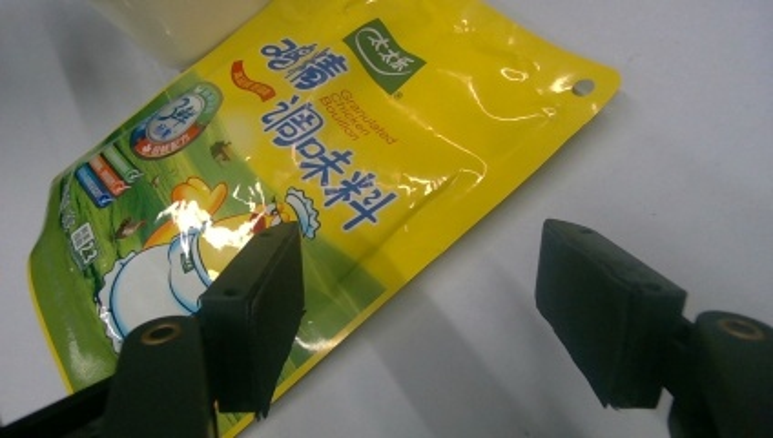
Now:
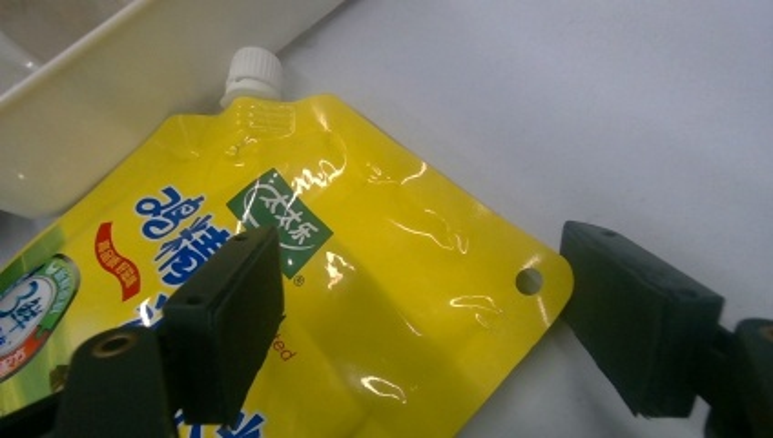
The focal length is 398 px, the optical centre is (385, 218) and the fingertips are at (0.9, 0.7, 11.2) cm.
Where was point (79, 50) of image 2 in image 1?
out of view
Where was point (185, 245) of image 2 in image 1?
[310, 66]
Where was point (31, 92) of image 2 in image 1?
out of view
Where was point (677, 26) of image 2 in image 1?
out of view
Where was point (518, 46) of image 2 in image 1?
out of view
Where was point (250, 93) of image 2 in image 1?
out of view
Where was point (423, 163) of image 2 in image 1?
[502, 15]
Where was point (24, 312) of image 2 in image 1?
[183, 115]
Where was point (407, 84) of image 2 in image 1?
out of view
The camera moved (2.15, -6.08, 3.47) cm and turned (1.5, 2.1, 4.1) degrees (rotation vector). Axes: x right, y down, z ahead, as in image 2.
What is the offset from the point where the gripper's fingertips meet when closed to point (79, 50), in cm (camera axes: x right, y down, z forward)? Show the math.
Match in image 1: out of view, so can't triangulate
Estimated depth ~ 12.1 cm
Right of the camera = (x - centre x) * depth / focal length = (79 - 385) * 12.1 / 398 = -9.3 cm
Down from the camera = (y - centre y) * depth / focal length = (50 - 218) * 12.1 / 398 = -5.1 cm
Offset = (right, down, depth) - fingertips = (-9.3, -5.1, 12.1) - (0.9, 0.7, 11.2) = (-10.2, -5.8, 0.9) cm
Between the fingers? no
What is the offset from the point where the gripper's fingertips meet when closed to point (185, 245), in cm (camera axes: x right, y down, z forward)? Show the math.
Match in image 1: (310, 66)
Lens distortion: small
Corrected for the turn = (310, 66) rotated by (-1.5, -2.1, -4.1) degrees = (285, 83)
Shift in y = 83 - 245 = -162 px
Pixels from centre = 83 - 218 = -135 px
Depth = (focal length * move down - pixels from centre * move ahead) / shift = (398 * (-6.08) - (-135) * 3.47) / (-162) = (-2419.84 - (-468.45)) / (-162) = -1951.39 / (-162) = 12.0 cm
Right of the camera = (x - centre x) * depth / focal length = (185 - 385) * 12.0 / 398 = -6.0 cm
Down from the camera = (y - centre y) * depth / focal length = (245 - 218) * 12.0 / 398 = 0.8 cm
Offset = (right, down, depth) - fingertips = (-6.0, 0.8, 12.0) - (0.9, 0.7, 11.2) = (-6.9, 0.1, 0.8) cm
Between the fingers? no
